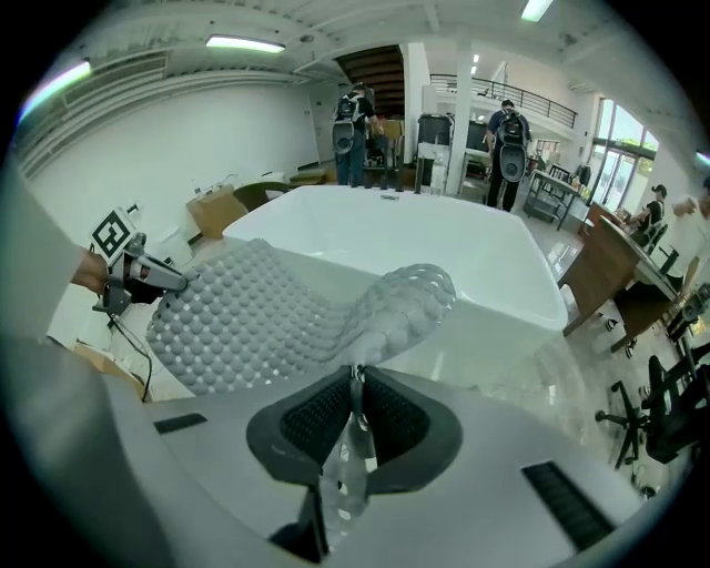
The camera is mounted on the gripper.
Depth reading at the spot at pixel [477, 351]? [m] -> Roughly 0.43 m.
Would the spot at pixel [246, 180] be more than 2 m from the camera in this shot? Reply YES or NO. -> YES.
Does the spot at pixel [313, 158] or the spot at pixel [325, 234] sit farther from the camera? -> The spot at pixel [313, 158].
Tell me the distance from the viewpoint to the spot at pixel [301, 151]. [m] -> Roughly 3.35 m.
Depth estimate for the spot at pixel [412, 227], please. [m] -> Roughly 0.92 m.
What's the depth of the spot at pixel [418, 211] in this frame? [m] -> Roughly 0.85 m.
